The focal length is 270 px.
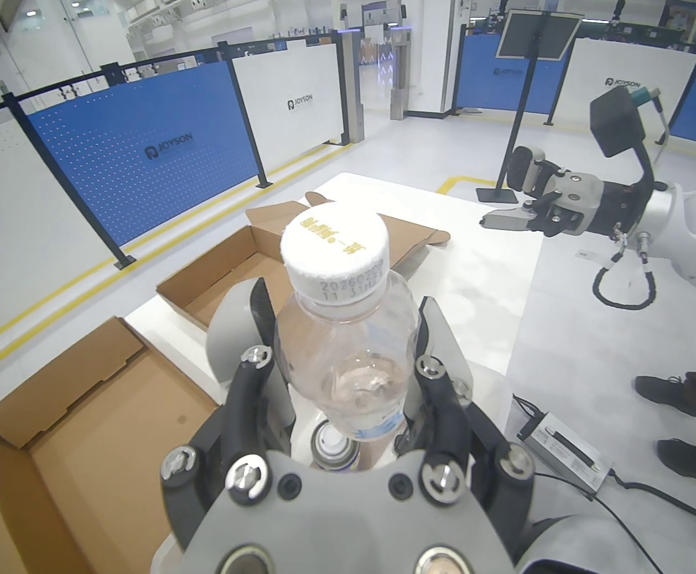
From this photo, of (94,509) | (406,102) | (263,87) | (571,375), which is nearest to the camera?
(94,509)

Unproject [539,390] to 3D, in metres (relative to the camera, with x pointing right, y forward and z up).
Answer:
(0.794, 1.055, -0.427)

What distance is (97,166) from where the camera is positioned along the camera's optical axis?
1672mm

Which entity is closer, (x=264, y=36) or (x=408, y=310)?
(x=408, y=310)

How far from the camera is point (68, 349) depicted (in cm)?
33.3

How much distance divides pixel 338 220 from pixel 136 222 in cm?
257.1

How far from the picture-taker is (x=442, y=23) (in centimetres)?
322.0

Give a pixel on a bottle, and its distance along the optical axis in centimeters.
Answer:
(350, 355), 10.2 centimeters

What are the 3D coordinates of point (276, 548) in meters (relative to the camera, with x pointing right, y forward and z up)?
(-0.014, 0.047, -0.051)

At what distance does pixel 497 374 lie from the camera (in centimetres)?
25.9

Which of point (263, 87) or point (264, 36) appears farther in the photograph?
point (264, 36)

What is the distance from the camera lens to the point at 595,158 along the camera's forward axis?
8.713 feet

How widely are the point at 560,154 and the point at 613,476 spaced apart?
125.21 inches

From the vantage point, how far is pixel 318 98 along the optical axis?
291.2 centimetres

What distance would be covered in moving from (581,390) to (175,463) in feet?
4.755

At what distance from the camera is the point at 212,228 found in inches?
88.32

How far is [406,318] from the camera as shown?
0.113 metres

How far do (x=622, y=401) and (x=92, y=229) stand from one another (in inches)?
123.80
